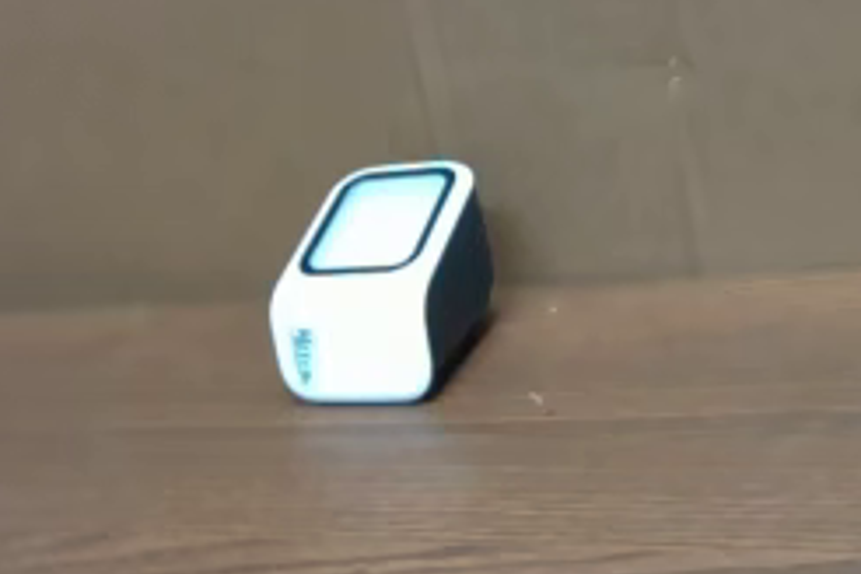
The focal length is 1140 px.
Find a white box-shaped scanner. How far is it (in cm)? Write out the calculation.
Location: (379, 278)
Endpoints: (278, 283), (491, 283)
Size in the image = 491 - 278 = 213 px
Physical size: about 11.4 cm
Depth = focal length * physical size / size in the image = 1140 * 11.4 / 213 = 61.0 cm
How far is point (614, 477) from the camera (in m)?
0.48
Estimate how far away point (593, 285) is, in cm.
66.8
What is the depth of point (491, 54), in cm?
63.8
